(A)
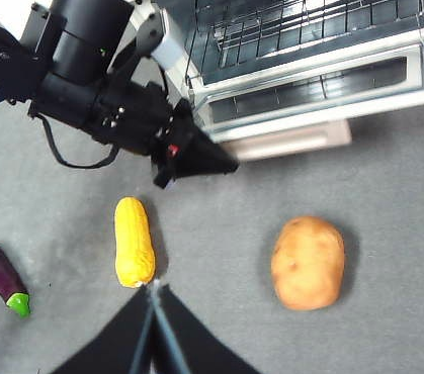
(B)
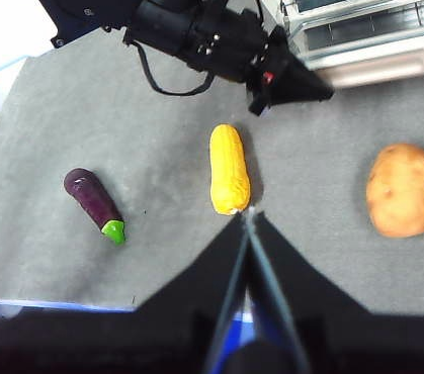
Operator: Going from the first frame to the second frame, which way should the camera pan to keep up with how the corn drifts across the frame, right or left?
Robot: Right.
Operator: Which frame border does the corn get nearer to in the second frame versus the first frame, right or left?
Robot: Right.
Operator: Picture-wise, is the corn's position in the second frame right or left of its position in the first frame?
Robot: Right.
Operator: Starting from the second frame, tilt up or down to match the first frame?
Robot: Up.
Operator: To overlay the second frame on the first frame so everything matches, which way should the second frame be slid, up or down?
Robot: Down.
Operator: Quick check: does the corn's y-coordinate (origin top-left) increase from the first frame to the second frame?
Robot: No.
